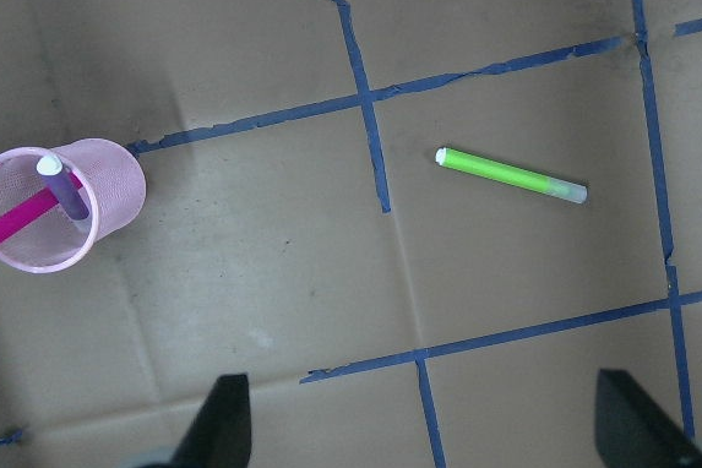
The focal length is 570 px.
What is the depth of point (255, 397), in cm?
52.7
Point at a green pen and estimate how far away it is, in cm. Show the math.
Location: (452, 159)
Edges: (436, 154), (586, 195)
Size in pixels = √((586 − 436)² + (195 − 154)²) = 156 px
Physical size ≈ 13.6 cm
Depth = focal length × physical size / size in pixels = 570 × 13.6 / 156 = 49.7 cm
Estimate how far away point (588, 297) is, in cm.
51.6
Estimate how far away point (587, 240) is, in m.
0.51
